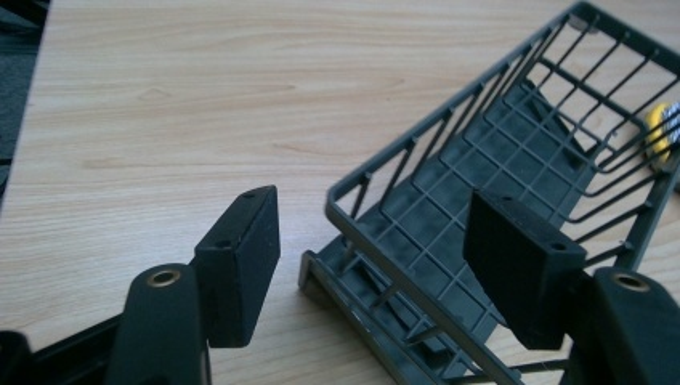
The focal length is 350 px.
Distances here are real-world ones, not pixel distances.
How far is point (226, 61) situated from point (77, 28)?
119 mm

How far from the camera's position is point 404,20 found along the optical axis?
36.0cm

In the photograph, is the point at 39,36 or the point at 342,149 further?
the point at 39,36

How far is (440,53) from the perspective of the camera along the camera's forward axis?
0.339 meters

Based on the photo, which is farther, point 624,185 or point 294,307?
point 624,185

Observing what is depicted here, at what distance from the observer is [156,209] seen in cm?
20.9

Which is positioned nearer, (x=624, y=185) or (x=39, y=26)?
(x=624, y=185)

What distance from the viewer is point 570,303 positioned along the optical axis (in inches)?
2.77

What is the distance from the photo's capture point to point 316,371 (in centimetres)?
18.1

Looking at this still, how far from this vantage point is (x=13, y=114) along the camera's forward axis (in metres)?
0.929

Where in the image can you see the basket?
(514, 137)

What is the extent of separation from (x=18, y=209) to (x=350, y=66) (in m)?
0.251

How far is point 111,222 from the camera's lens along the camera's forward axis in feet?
0.656

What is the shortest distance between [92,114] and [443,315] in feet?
0.835

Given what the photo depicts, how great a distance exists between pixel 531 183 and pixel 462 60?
0.488 ft

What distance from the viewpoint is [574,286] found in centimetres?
7.0

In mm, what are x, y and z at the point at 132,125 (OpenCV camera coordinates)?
(-142, -46, 236)

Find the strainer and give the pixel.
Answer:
[661,133]

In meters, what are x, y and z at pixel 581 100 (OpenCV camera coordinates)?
(0.238, -0.091, 0.341)
